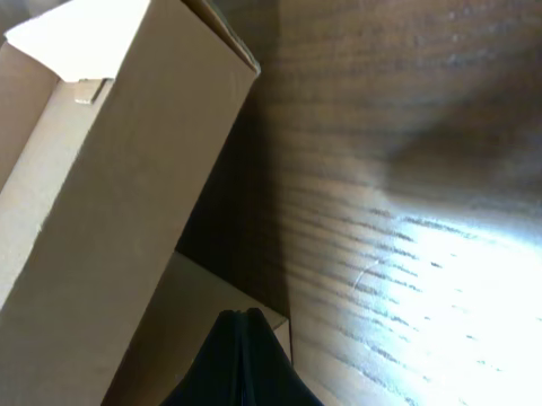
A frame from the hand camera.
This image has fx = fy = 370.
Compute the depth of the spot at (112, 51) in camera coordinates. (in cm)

15.8cm

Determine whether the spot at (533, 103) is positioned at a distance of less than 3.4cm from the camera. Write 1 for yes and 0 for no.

0

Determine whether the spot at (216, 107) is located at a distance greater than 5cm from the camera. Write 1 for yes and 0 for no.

1

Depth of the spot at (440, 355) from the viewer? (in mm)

113mm

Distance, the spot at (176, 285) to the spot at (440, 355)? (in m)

0.123m

